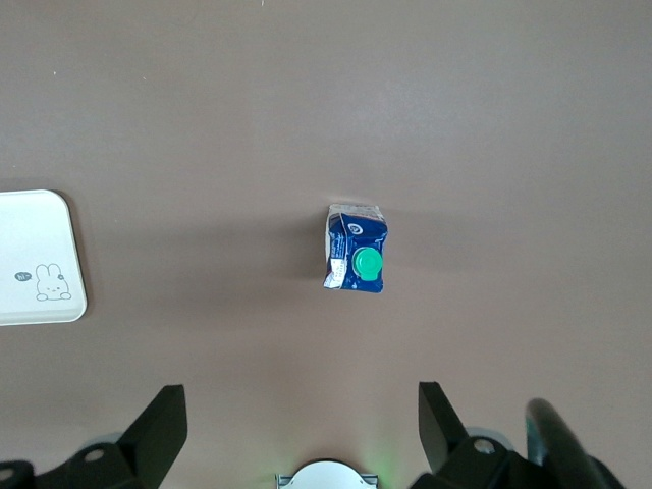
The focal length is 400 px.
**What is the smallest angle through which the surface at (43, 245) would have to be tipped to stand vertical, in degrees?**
~88 degrees

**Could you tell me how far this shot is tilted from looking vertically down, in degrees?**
~12 degrees

